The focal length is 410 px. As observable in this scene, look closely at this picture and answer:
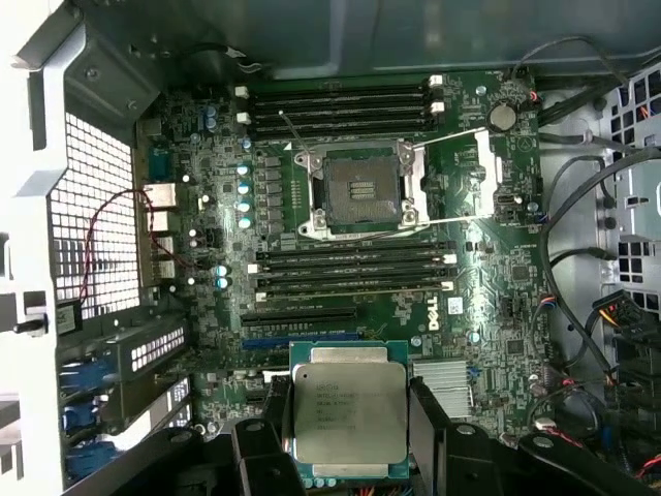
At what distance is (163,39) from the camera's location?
0.26 m

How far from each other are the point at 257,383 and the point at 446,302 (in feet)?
0.53

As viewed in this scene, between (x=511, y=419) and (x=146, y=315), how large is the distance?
0.953 ft

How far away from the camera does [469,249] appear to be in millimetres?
323

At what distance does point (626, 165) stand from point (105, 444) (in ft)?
1.11

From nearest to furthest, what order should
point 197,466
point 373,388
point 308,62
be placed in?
point 197,466, point 373,388, point 308,62

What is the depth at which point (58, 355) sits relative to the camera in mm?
175

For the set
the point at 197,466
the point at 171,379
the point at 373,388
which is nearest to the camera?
the point at 197,466

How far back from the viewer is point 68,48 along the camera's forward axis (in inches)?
7.42

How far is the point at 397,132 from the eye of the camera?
32.2 cm

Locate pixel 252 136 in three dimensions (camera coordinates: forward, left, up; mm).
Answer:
(316, 59, 92)

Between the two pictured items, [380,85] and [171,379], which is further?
[380,85]

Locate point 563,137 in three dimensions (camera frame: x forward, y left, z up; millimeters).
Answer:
(336, -195, 98)

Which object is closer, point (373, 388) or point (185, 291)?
point (373, 388)

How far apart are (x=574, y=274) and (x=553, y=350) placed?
0.217 feet

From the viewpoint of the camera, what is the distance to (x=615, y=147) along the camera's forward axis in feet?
1.05

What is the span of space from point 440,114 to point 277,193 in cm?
13.9

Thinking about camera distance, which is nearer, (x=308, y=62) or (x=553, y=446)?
(x=553, y=446)

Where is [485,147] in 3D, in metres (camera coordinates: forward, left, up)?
(0.276, -0.107, 0.073)

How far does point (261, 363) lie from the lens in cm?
31.2

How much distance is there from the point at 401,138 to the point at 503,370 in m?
0.20

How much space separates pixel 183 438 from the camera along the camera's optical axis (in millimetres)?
98

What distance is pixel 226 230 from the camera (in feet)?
1.06
